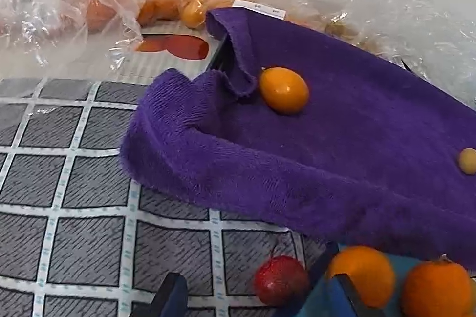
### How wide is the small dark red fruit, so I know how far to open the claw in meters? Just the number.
0.02

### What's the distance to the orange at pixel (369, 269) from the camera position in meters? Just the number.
0.13

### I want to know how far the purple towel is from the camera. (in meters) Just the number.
0.20

